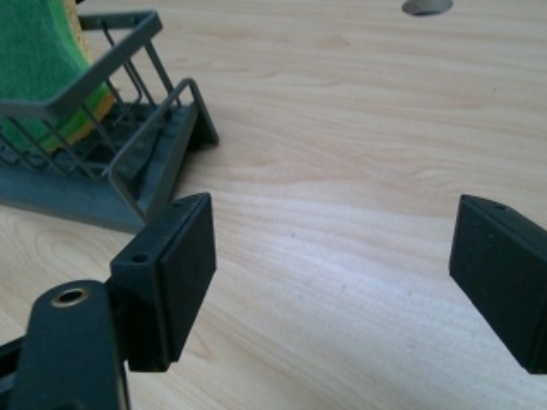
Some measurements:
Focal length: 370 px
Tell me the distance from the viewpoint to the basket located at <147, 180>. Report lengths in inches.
Approx. 9.8 in
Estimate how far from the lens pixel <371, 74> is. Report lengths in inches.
Approx. 12.2 in
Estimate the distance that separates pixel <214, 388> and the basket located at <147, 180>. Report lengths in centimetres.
Approx. 13.6 cm
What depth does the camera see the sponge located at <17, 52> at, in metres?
Approx. 0.222 m
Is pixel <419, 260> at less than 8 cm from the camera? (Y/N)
N
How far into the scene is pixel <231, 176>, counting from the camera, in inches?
Approx. 10.5 in
